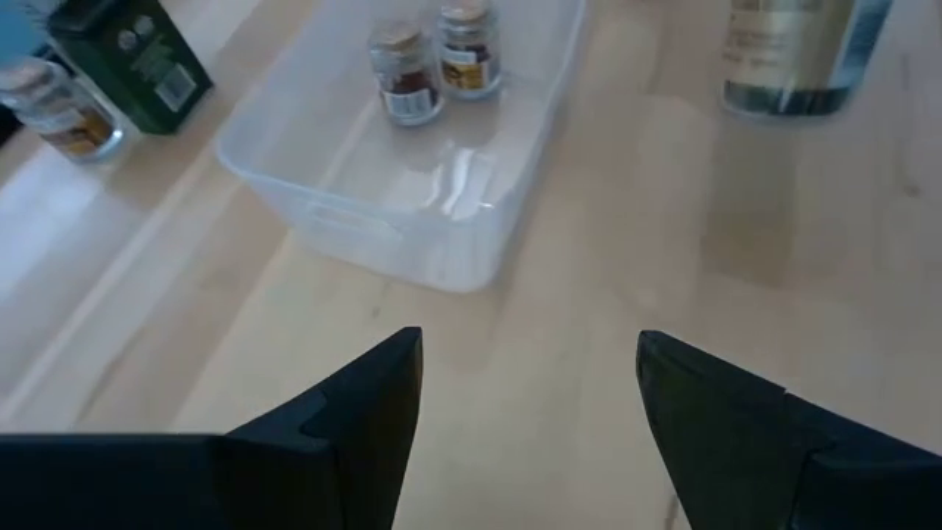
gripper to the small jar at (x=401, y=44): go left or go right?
left
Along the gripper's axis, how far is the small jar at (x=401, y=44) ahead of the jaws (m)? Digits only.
0.21
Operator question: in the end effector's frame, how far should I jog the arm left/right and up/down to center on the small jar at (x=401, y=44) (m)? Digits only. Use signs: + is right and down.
(-0.05, -0.08)
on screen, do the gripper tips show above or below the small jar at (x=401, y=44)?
below
